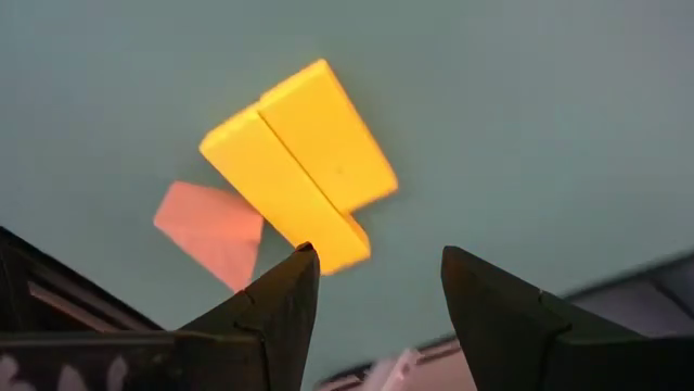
Operator: whats the distance to the yellow block at (242, 147) from the gripper fingers
(a) 38 mm
(b) 71 mm
Robot: b
Operator: How far forward, along the gripper's axis, is the red block at (206, 217) from the tips of the jaws?
(a) 45 mm
(b) 23 mm
Robot: a
Operator: What side-to-side motion aligns the claw with the red block at (206, 217)?
(a) left: 73 mm
(b) right: 73 mm
Robot: a
